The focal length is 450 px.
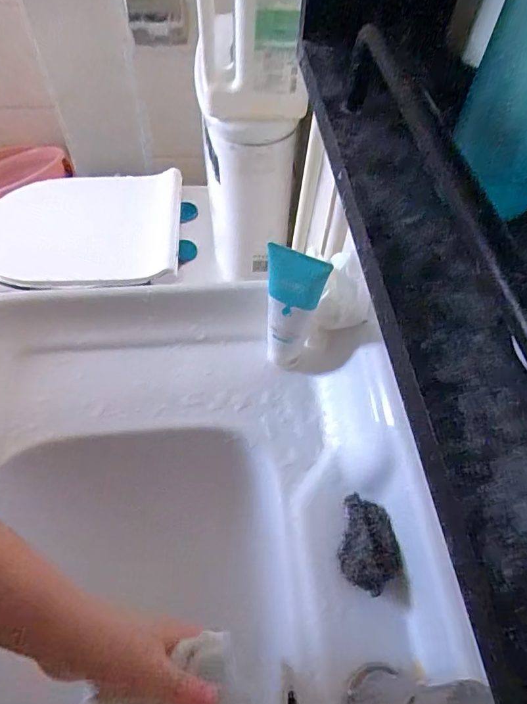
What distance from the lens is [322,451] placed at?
1.516ft

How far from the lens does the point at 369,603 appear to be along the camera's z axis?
379 millimetres

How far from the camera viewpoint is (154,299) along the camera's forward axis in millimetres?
528

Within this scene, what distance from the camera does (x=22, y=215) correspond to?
1.419 metres

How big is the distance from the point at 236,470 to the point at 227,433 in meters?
0.039

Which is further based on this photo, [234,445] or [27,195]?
[27,195]

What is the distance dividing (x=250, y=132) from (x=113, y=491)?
57.1 cm

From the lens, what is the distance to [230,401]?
49.0 cm

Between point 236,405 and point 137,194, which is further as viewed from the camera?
point 137,194

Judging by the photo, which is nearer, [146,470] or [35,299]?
[146,470]

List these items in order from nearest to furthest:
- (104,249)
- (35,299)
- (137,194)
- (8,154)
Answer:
(35,299) → (137,194) → (104,249) → (8,154)

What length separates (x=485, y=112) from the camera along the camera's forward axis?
18.0 cm

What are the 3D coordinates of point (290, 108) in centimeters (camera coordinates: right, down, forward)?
(4.3, -38.4, 70.5)

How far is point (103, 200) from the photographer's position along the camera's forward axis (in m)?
1.352

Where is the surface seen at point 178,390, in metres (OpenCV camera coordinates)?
(-0.094, 0.042, 0.500)

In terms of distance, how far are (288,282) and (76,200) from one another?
46.63 inches

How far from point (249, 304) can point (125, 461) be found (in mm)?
218

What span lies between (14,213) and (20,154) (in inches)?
25.08

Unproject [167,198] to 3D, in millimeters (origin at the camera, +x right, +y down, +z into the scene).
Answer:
(-275, -438, 1287)

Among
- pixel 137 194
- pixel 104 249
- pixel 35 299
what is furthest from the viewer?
pixel 104 249

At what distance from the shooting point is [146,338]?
53.4 cm

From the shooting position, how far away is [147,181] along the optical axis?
1267 mm

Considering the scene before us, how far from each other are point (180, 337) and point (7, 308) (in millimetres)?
189
